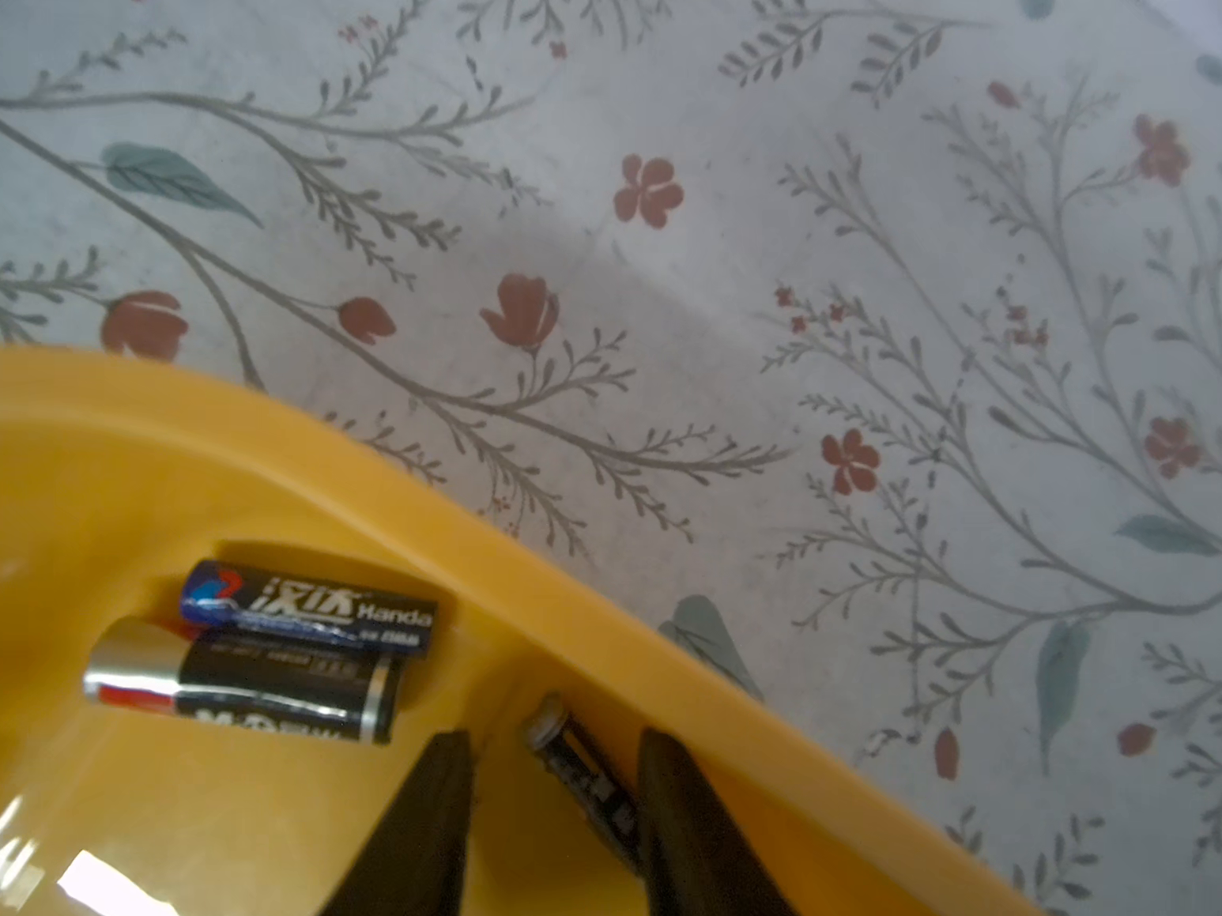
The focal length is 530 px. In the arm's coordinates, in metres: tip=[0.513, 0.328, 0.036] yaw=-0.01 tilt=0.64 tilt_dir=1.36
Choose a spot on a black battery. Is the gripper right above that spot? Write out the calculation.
Black battery: pixel (586, 785)
Where the gripper would land: (553, 759)
Gap right in the picture ≈ 0.006 m
Gap up in the picture ≈ -0.005 m
Picture right, in the arm's axes = (cos(yaw), sin(yaw)) = (cos(-0.01), sin(-0.01)) = (1.000, -0.010)
Picture up, in the arm's axes = (-sin(yaw), cos(yaw)) = (0.010, 1.000)
Move = gap right × picture right + gap up × picture up = 0.006 × (1.000, -0.010) + (-0.005) × (0.010, 1.000) = (0.006, -0.005) m
Target = tip + move = (0.513, 0.328) + (0.006, -0.005) = (0.519, 0.323) m
Length of the move = √(0.006² + (-0.005)²) = 0.008 m
Lined up (within 0.02 m)? 0.008 < 0.02, so yes
